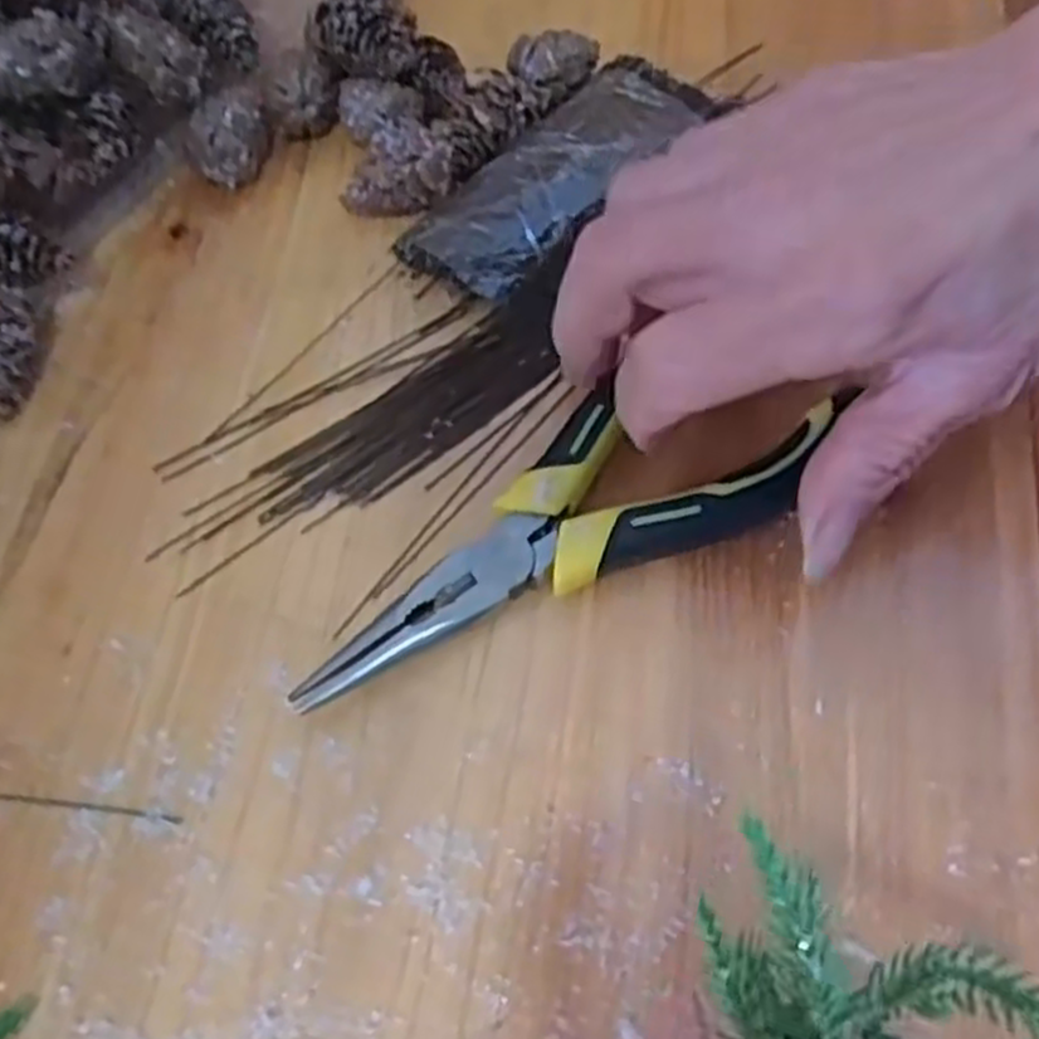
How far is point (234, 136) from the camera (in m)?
0.30
